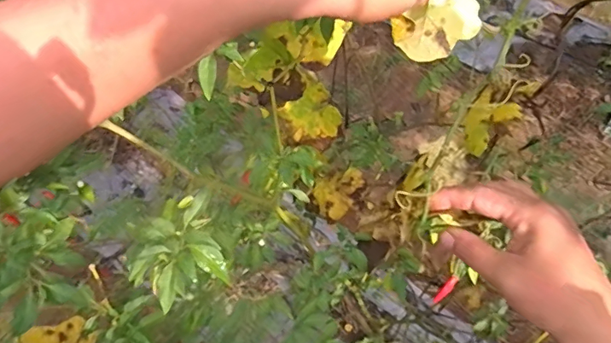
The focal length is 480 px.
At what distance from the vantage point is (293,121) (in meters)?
0.490

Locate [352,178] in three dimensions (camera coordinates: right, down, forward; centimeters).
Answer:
(5.2, 0.8, 53.6)

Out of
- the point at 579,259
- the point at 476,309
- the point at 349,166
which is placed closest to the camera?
the point at 579,259

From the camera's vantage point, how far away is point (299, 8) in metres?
0.230

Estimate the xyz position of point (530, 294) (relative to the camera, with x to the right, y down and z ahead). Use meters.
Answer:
(0.137, 0.075, 0.291)

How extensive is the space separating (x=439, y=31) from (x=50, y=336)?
40.4cm

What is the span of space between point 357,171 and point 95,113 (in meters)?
0.337

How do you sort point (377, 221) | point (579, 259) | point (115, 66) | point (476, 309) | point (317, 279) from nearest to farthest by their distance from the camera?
point (115, 66) < point (579, 259) < point (317, 279) < point (377, 221) < point (476, 309)

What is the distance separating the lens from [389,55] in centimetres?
62.2

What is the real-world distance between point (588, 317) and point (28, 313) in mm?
306

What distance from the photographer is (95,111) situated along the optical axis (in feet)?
0.798

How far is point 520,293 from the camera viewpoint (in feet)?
0.967

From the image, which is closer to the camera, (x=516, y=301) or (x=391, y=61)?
(x=516, y=301)

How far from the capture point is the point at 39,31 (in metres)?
0.213

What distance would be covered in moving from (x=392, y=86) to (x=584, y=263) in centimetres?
38.7

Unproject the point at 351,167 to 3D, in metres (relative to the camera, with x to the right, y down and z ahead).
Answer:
(0.051, -0.004, 0.535)

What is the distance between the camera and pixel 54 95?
225mm

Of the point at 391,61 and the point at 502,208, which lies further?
the point at 391,61

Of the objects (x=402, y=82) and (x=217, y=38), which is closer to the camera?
(x=217, y=38)

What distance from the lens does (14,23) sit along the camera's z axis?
21.2 centimetres

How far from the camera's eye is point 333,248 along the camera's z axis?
465mm

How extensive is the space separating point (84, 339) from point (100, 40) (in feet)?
1.060

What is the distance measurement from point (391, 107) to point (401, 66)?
2.18 inches
